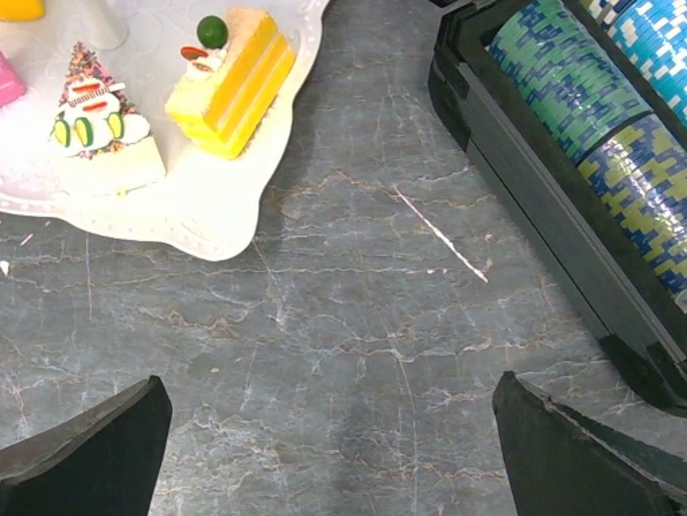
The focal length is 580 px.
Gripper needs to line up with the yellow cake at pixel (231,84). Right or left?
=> left
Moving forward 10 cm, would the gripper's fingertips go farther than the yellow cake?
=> no
